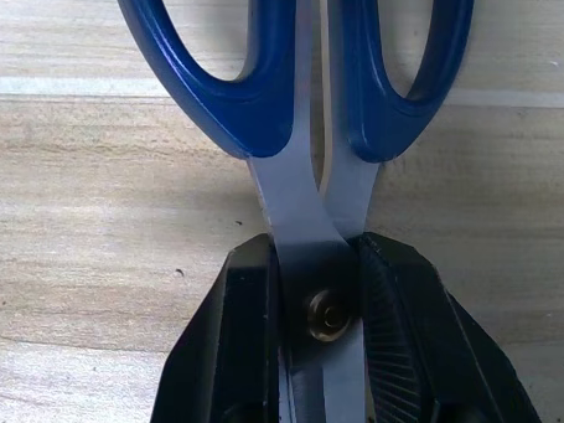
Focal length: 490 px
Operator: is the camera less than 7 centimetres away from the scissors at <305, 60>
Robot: no
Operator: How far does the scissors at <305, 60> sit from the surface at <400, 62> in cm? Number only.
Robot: 3.7
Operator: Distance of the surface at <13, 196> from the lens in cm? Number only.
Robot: 11.2
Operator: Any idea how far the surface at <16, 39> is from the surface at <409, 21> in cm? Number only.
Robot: 9.8
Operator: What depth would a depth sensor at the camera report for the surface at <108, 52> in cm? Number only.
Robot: 11.8
